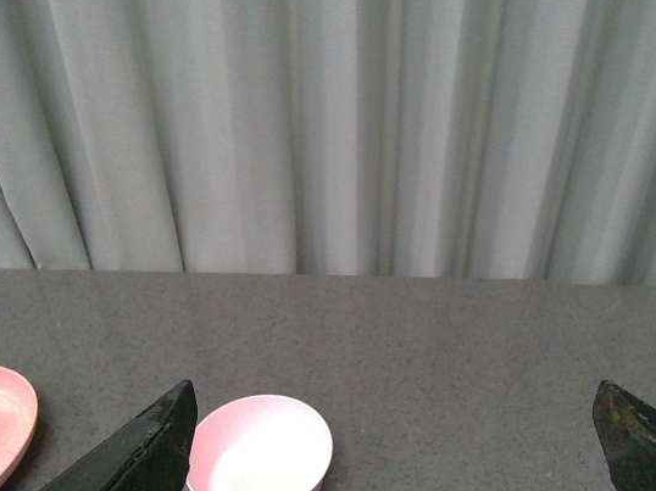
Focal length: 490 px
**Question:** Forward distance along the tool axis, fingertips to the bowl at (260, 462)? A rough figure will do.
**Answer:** 22 centimetres

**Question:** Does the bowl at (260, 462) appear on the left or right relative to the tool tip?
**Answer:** left

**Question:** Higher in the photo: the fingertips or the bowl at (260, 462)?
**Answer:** the fingertips

